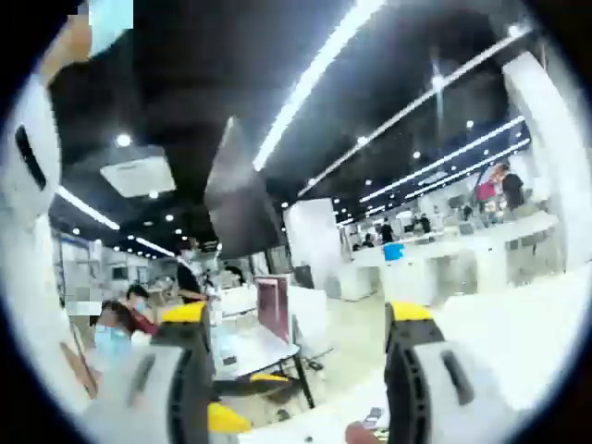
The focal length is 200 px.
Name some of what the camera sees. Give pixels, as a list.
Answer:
- dark screen (239, 199)

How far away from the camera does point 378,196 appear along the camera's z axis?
13.285 ft

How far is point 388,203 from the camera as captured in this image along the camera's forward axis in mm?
4086

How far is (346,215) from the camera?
4400mm

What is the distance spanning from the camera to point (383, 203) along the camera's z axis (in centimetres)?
413.9
